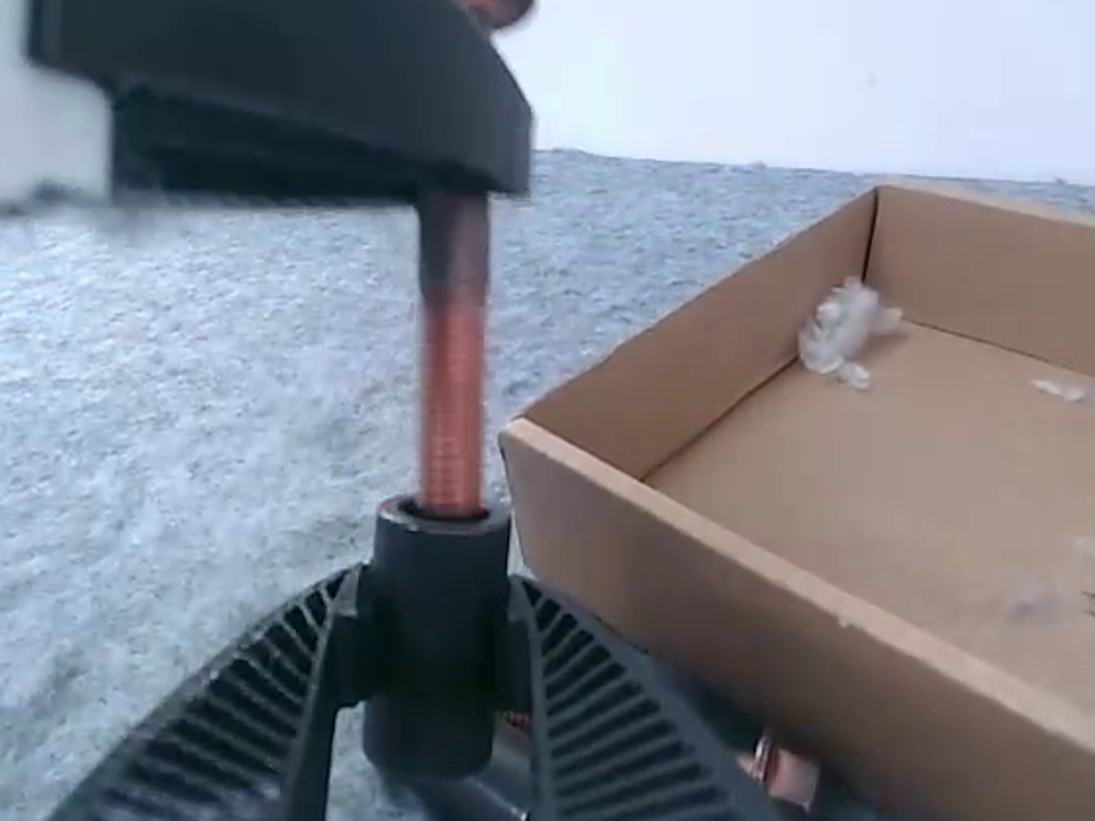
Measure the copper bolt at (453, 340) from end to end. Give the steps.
Actual size ≈ 4.0 cm
Opposite edges: (453, 194), (453, 516)
Size in pixels = 516 - 194 = 322 px
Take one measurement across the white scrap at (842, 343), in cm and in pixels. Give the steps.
Actual size ≈ 2.9 cm
Opposite edges: (826, 374), (873, 288)
Size in pixels = √((873 - 826)² + (374 - 288)²) = 98 px
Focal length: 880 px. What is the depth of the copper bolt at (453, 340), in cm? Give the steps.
Distance from the camera = focal length × actual size / size in pixels = 880 × 4.0 / 322 = 10.9 cm
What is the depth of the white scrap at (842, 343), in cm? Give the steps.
Distance from the camera = focal length × actual size / size in pixels = 880 × 2.9 / 98 = 26.0 cm
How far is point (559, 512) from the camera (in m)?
0.17
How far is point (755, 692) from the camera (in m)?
0.15
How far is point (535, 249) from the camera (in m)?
0.39
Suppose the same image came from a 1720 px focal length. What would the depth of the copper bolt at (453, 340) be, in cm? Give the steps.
Distance from the camera = focal length × actual size / size in pixels = 1720 × 4.0 / 322 = 21.4 cm
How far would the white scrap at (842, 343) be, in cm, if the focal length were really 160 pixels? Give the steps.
Distance from the camera = focal length × actual size / size in pixels = 160 × 2.9 / 98 = 4.7 cm
